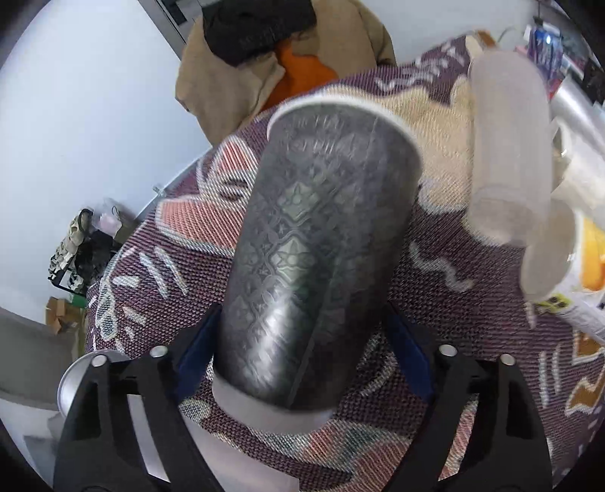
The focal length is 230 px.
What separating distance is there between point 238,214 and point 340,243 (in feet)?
0.349

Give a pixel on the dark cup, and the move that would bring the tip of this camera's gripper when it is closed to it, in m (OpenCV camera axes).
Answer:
(317, 249), offset (0.005, -0.032, -0.052)

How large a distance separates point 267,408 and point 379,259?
72 mm

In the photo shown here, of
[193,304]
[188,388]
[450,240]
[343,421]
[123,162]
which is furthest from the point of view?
[123,162]

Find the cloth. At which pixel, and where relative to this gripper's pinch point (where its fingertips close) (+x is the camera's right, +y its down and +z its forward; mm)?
[397, 413], offset (55, 64, -31)

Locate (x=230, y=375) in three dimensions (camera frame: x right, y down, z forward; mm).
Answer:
(-29, 53, 78)

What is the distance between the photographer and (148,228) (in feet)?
0.539

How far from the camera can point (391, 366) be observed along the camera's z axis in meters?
0.112

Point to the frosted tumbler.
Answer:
(510,151)

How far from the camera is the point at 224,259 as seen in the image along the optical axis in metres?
0.160

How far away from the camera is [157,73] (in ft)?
2.305

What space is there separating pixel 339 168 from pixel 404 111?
0.389 ft

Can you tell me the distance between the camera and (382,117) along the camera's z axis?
0.079 meters

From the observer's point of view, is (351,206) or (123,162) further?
(123,162)

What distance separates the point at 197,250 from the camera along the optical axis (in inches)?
6.36

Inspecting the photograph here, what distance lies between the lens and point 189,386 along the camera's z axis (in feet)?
0.226

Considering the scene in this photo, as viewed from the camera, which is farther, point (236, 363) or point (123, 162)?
point (123, 162)

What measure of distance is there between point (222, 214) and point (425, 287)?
147 mm

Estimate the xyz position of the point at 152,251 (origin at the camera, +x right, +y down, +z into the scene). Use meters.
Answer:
(-0.123, 0.007, 0.162)

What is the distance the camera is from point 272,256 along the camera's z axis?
7.8 centimetres
